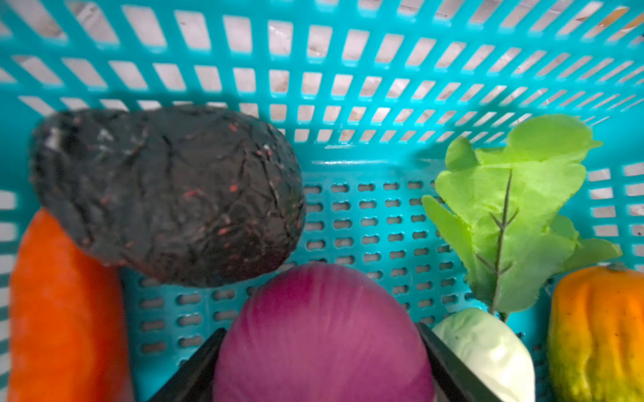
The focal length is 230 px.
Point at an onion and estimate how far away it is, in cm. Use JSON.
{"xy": [323, 339], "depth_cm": 6.0}
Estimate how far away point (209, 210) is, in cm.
5.8
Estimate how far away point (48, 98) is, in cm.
7.1
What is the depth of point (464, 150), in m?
0.10
